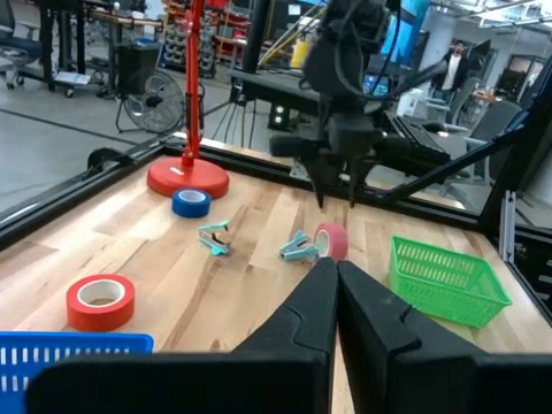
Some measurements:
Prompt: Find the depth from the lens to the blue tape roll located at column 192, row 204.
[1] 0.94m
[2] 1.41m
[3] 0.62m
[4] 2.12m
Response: [3]

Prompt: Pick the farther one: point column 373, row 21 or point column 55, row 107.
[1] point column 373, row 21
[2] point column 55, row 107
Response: [2]

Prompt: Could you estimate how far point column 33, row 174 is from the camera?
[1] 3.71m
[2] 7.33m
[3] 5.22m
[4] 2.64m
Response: [4]

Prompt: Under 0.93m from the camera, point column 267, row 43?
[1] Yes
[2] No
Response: [2]

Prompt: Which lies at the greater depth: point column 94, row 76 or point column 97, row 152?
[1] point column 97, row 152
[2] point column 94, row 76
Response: [2]

